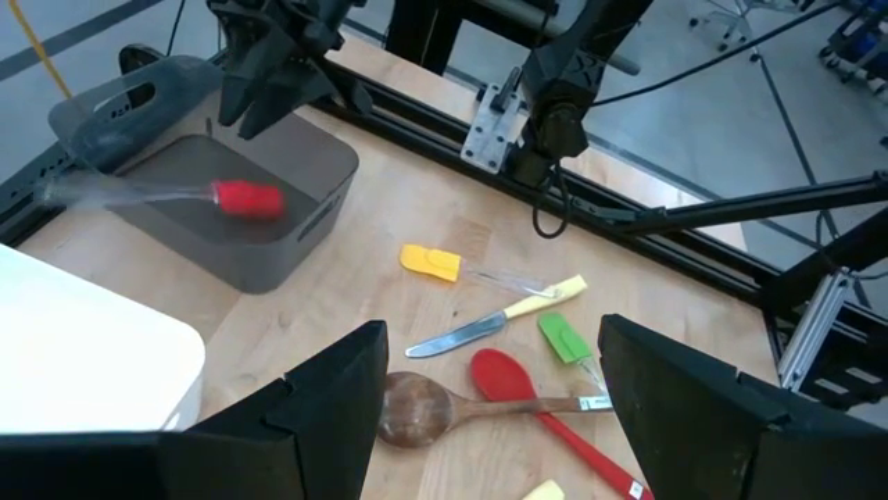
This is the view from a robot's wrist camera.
**Question:** Lateral offset, tool tip to the smooth grey bin located at 161,145?
A: right: 285 mm B: left: 285 mm
**Answer:** B

**Question:** Lateral offset, tool tip to the cream-handled knife located at 565,290?
A: left: 113 mm B: right: 113 mm
**Answer:** B

**Question:** What's the approach distance from the fingertips to the cream-handled knife located at 565,290?
A: 1042 mm B: 336 mm C: 592 mm
**Answer:** B

**Question:** Looking through the gripper camera, what's the vertical distance between the gripper's aim line and the smooth grey bin located at 161,145?
**Answer:** Up: 9 mm.

**Question:** what is distance of the smooth grey bin located at 161,145 to the camera
A: 206 mm B: 99 mm C: 426 mm
**Answer:** C

